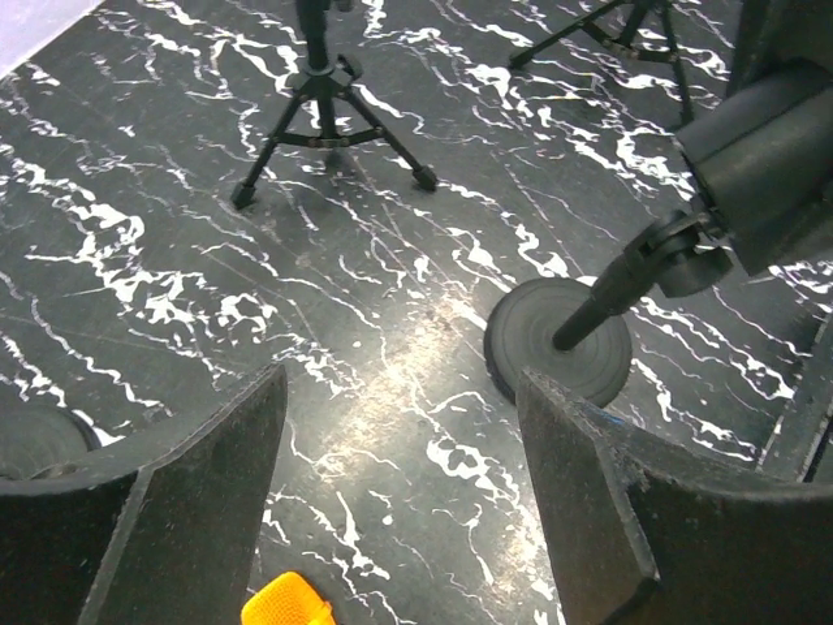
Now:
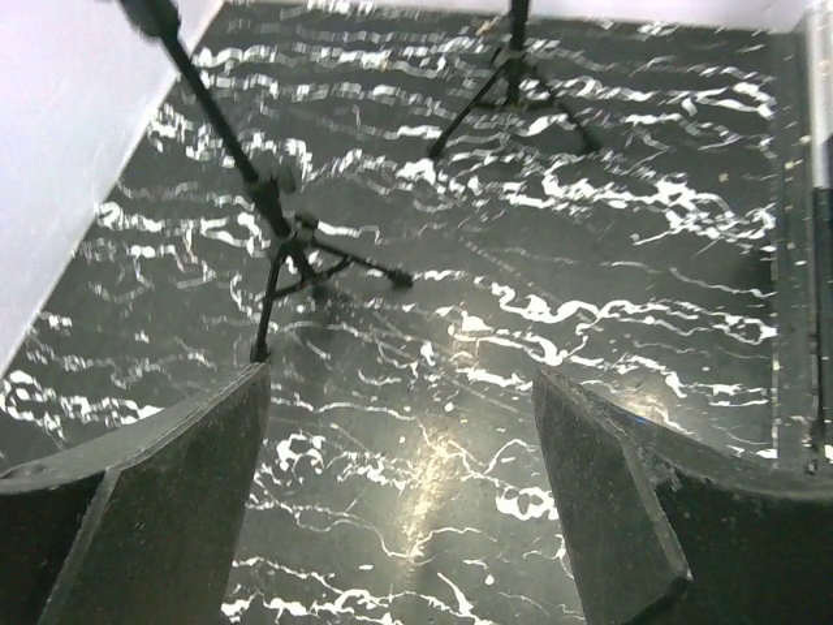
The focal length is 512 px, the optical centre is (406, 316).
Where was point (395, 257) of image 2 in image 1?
[428, 155]
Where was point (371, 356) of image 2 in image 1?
[360, 246]
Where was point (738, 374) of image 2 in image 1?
[735, 421]
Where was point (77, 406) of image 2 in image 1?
[30, 174]
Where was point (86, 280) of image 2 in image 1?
[91, 46]
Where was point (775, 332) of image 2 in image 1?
[791, 395]
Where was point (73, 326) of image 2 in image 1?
[58, 88]
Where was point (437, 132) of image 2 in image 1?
[529, 44]
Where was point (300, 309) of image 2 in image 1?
[305, 168]
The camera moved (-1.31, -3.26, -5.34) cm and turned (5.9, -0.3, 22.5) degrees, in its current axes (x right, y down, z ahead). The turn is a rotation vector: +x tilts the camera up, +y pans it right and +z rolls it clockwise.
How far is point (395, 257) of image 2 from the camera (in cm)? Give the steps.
Match in image 1: (428, 155)
Lens distortion: small
Without the rotation = (428, 155) rotated by (-5.9, 0.3, -22.5) degrees = (378, 213)
Shift in y = 213 − 257 = -44 px
Pixels from centre = 213 − 316 = -103 px
Depth = (focal length × move down − pixels from centre × move ahead) ÷ shift = (512 × (-3.26) − (-103) × (-5.34)) ÷ (-44) = (-1669.12 − 550.02) ÷ (-44) = -2219.14 ÷ (-44) = 50.4 cm
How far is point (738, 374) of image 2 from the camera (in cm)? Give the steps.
Match in image 1: (735, 421)
Lens distortion: small
Without the rotation = (735, 421) rotated by (-5.9, 0.3, -22.5) degrees = (769, 338)
Shift in y = 338 − 374 = -36 px
Pixels from centre = 338 − 316 = 22 px
Depth = (focal length × move down − pixels from centre × move ahead) ÷ shift = (512 × (-3.26) − 22 × (-5.34)) ÷ (-36) = (-1669.12 − (-117.48)) ÷ (-36) = -1551.64 ÷ (-36) = 43.1 cm
